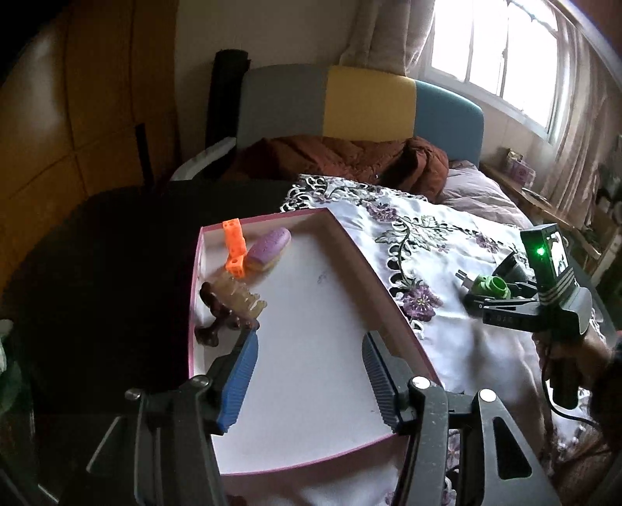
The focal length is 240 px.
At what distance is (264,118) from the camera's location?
0.83 m

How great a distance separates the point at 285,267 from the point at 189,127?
1.31 meters

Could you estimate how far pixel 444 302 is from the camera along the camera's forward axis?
25.8 cm

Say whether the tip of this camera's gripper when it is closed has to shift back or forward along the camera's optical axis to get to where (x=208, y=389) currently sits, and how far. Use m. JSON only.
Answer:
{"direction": "back", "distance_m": 0.060}

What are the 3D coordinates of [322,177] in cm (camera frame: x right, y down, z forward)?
(2.8, -19.6, 46.7)

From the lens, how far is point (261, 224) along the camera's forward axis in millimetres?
323

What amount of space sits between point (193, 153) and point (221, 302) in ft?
4.46

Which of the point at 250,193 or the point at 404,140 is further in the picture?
the point at 404,140

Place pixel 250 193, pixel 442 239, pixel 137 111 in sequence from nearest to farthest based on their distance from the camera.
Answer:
pixel 442 239 < pixel 250 193 < pixel 137 111

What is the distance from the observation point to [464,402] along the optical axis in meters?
0.06

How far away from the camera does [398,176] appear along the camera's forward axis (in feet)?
2.11

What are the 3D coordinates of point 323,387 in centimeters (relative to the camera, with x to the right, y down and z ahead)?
(1.2, 9.5, 18.3)

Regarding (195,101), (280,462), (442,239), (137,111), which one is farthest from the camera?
(195,101)

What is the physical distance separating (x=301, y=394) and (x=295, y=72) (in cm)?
106.3

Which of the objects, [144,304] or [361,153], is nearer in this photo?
[144,304]

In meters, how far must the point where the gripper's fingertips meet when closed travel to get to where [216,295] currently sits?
0.09

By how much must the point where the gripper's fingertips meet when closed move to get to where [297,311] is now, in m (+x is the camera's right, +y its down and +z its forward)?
(-0.011, 0.004, 0.109)

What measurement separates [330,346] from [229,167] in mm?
780

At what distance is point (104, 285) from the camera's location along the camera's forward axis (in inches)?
9.78

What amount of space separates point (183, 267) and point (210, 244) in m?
0.05

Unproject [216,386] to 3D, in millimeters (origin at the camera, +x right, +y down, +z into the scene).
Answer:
(-33, 40, 73)

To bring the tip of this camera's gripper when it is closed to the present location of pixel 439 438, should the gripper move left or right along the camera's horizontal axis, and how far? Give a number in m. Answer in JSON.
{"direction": "right", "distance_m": 0.036}

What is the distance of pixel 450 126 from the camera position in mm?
745

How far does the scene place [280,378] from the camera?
0.19 m

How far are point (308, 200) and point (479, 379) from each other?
379mm

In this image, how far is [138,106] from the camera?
26.56 inches
